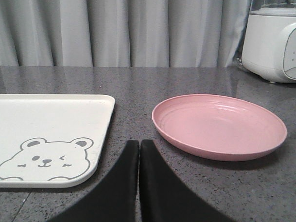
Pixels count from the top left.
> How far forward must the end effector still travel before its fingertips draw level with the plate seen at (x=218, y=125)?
About 10.0 inches, forward only.
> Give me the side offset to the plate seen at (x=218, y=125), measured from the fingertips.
About 5.2 inches to the right, I think.
